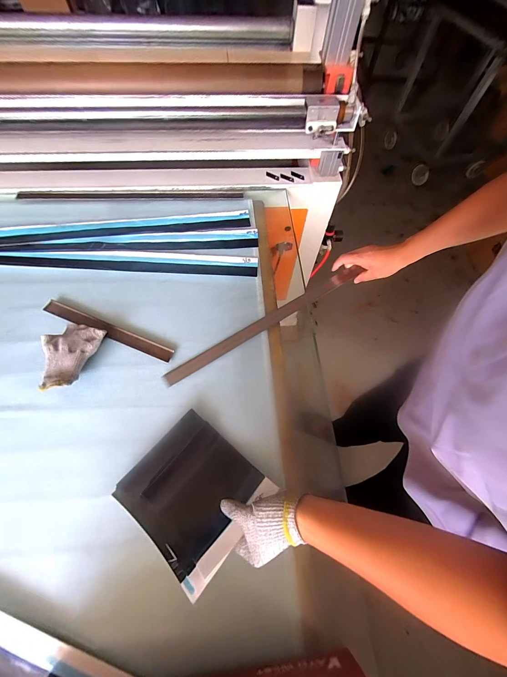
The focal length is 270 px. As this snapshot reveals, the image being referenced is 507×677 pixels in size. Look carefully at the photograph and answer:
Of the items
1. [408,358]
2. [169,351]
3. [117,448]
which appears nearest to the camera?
[117,448]

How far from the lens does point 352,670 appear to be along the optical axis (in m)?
0.30

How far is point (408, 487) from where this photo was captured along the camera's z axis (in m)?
0.41

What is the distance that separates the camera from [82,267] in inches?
24.05

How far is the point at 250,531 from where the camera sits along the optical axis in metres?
0.35

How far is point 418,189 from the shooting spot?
80.27 inches

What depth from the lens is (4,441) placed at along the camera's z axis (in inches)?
17.88

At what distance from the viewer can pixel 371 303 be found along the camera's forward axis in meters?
1.49

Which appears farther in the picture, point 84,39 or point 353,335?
point 353,335

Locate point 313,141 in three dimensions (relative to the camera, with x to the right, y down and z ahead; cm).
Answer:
(14.5, -47.8, 66.2)

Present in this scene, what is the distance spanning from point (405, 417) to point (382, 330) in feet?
3.77

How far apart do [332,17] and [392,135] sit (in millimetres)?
2064

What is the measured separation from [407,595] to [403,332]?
54.42 inches

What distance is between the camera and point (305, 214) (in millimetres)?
850

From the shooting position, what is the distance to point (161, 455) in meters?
0.43

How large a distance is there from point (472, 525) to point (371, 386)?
1.08 metres

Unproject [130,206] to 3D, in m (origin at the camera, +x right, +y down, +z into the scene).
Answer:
(-0.311, -0.335, 0.693)

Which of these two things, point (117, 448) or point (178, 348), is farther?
point (178, 348)

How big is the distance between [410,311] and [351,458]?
0.88 meters

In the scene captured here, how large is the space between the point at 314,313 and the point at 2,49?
1.49m

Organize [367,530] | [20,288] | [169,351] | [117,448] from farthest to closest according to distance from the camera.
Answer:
[20,288] > [169,351] > [117,448] > [367,530]

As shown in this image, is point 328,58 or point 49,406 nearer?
point 49,406

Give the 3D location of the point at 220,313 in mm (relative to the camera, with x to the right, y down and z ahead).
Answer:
(-70, -54, 580)
